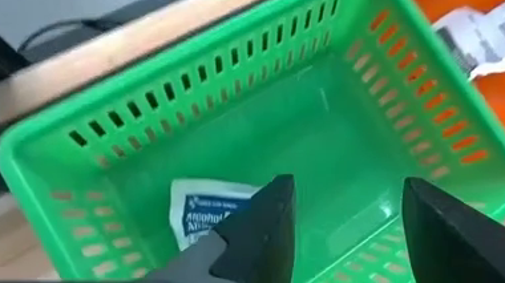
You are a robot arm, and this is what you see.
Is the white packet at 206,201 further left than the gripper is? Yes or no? Yes
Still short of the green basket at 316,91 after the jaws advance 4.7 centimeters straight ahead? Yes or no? Yes
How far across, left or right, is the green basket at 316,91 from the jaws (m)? 0.011 meters to the left
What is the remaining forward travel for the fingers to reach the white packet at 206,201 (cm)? 6.4 centimeters
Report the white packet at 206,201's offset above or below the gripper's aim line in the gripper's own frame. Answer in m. 0.036 meters down
